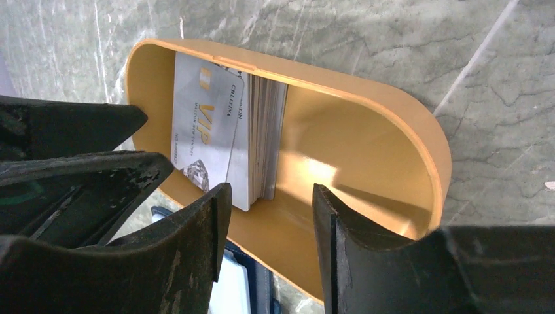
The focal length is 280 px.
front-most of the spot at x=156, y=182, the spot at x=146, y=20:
The spot at x=156, y=182.
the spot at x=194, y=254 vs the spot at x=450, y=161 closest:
The spot at x=194, y=254.
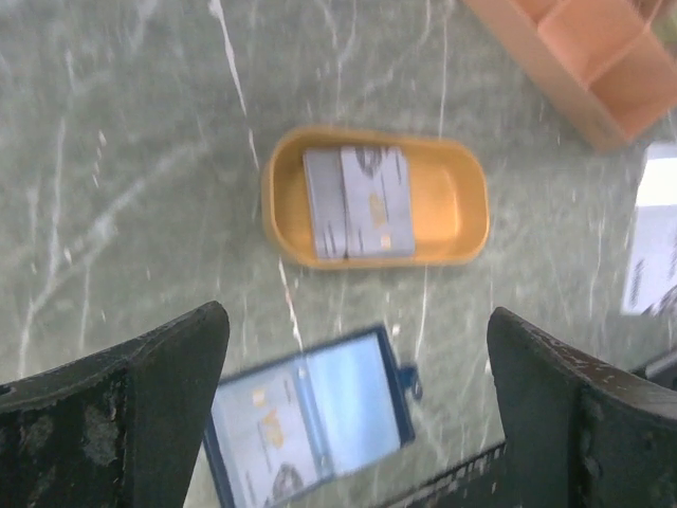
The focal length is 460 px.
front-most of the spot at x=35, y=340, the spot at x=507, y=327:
The spot at x=507, y=327.
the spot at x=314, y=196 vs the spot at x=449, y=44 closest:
The spot at x=314, y=196.
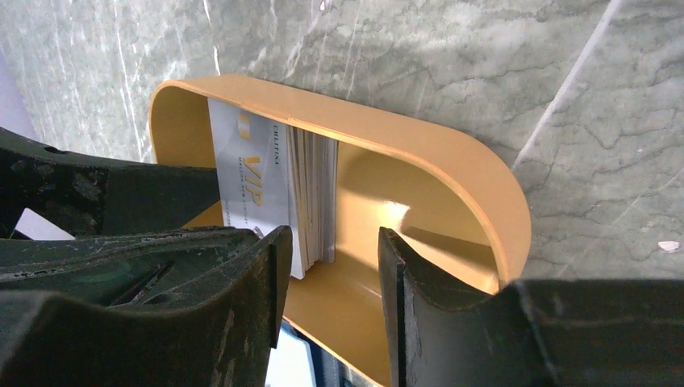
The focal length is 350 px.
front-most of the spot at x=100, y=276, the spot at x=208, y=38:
The spot at x=100, y=276.
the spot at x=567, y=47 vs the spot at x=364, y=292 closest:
The spot at x=567, y=47.
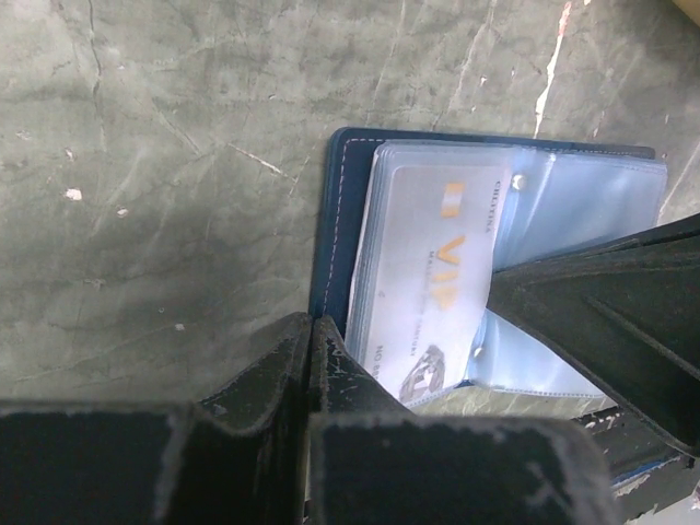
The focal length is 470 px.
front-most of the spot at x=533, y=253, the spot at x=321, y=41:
The spot at x=321, y=41.
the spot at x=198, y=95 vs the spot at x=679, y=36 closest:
The spot at x=198, y=95.
